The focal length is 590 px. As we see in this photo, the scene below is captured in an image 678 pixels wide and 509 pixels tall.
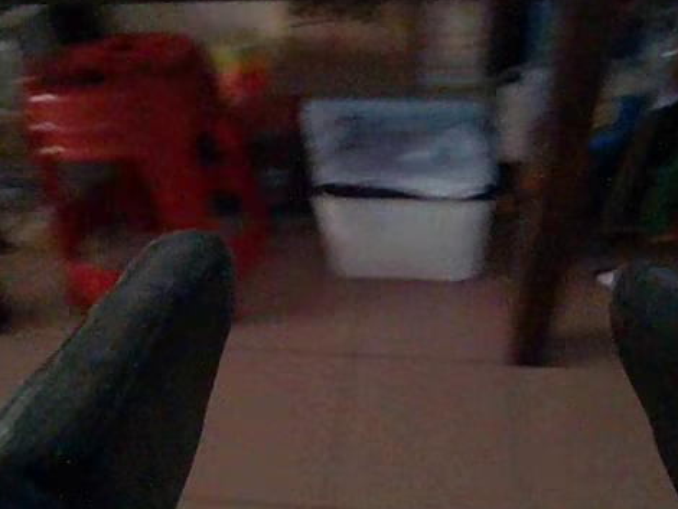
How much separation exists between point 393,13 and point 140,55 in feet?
1.464

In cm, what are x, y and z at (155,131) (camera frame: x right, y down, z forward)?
(-27.8, -18.7, 90.3)

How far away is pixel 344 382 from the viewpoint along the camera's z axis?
3.190ft

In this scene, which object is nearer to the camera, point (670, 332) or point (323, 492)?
point (670, 332)

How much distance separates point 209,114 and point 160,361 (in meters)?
0.975

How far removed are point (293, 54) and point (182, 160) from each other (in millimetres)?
342

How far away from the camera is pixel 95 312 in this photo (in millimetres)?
75

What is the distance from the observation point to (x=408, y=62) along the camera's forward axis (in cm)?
111.4

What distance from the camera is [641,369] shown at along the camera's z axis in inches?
3.54

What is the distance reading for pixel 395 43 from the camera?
109.0 cm

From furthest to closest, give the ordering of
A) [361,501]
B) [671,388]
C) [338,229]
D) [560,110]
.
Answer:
[338,229] → [361,501] → [560,110] → [671,388]

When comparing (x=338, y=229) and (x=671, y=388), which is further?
(x=338, y=229)

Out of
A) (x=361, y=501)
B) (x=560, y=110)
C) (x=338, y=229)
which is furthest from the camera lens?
(x=338, y=229)

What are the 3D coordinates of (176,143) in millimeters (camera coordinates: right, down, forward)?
(-250, -173, 919)

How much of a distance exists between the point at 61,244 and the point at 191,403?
106.0 cm

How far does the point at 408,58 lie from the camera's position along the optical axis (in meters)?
1.109

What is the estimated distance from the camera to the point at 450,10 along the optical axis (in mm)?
1047

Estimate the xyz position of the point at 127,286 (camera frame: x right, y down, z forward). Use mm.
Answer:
(-28, 4, 80)

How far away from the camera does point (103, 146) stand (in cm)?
90.5

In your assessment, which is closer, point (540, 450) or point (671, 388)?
point (671, 388)

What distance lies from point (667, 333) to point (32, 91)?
3.256 ft

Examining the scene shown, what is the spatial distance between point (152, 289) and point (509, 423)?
2.919 ft

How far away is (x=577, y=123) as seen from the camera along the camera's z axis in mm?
653
